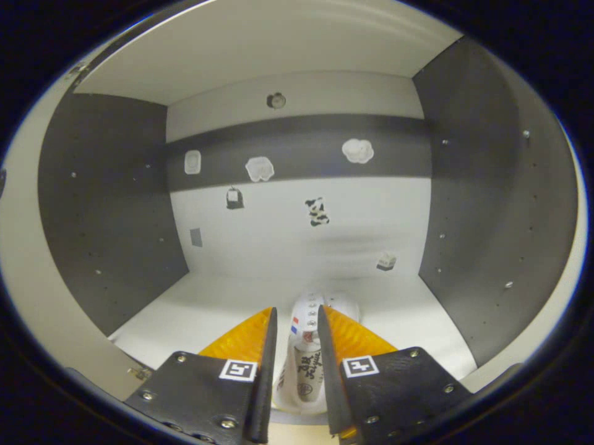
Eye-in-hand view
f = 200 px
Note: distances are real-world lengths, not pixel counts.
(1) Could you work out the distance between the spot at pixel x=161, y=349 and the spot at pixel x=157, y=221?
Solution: ~27.5 centimeters
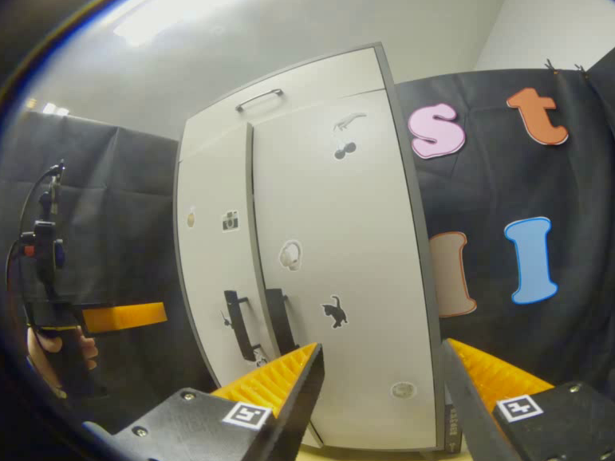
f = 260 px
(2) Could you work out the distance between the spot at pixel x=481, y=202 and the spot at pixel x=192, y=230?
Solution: ~80.5 centimeters
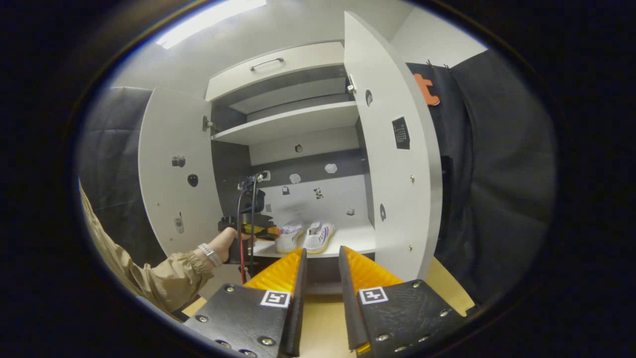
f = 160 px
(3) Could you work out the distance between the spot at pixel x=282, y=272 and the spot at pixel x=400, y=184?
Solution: ~18.9 centimeters
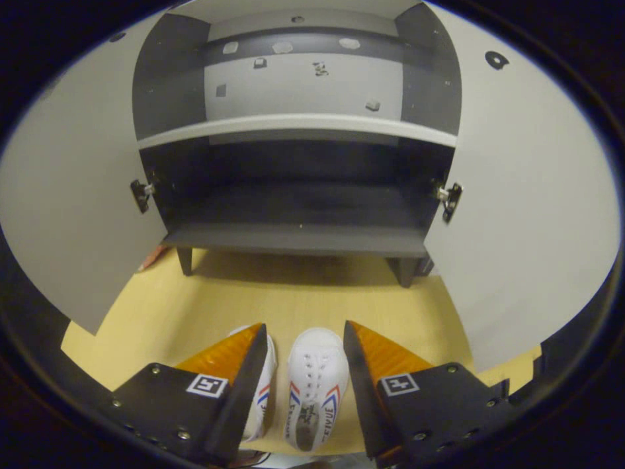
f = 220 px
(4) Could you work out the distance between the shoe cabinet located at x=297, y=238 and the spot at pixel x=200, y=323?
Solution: ~25.9 centimeters
